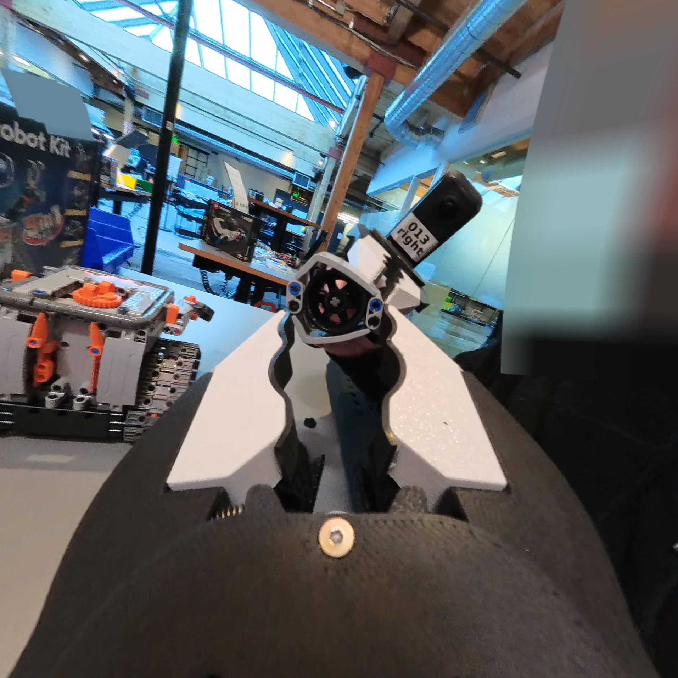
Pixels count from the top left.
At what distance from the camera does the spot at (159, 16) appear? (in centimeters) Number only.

439.6

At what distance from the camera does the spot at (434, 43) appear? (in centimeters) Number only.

333.7

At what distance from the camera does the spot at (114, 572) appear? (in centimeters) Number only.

4.8

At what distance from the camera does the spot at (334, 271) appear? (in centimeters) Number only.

13.8

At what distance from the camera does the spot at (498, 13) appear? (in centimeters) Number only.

184.3

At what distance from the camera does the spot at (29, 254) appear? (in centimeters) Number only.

33.1

